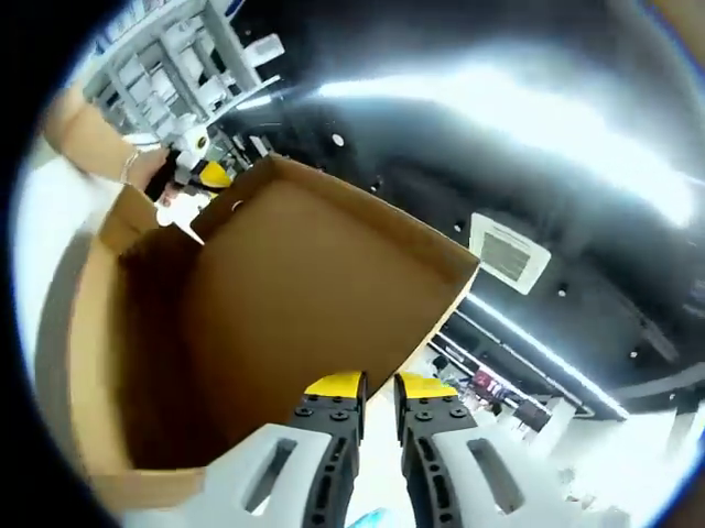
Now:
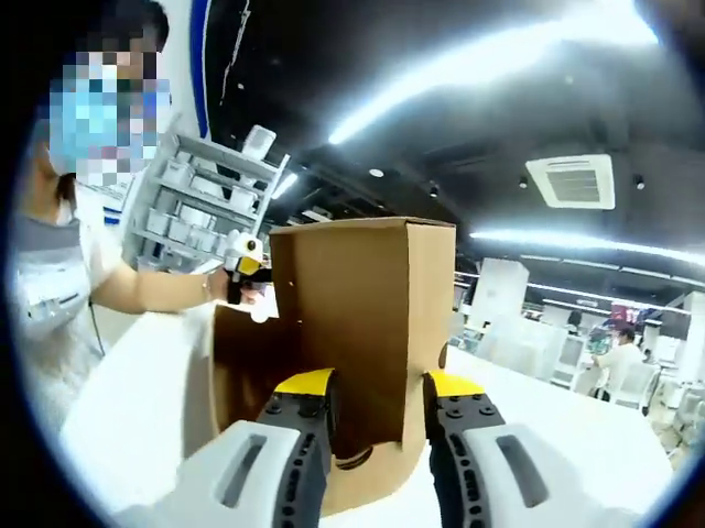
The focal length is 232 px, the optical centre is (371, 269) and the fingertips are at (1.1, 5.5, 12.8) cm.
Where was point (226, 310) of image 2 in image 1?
[135, 199]
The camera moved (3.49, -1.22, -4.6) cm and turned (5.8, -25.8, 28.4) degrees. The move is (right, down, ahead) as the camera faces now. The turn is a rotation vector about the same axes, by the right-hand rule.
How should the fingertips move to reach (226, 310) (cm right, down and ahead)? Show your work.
Match in image 1: (135, 199)
Lens distortion: too large to triangulate
Depth: about 27.8 cm
Right of the camera: about -20.5 cm
Down from the camera: about 5.9 cm
Offset = (right, down, depth) - fingertips = (-20.5, 5.9, 27.8) - (1.1, 5.5, 12.8) = (-21.6, 0.4, 15.0) cm
Between the fingers? no
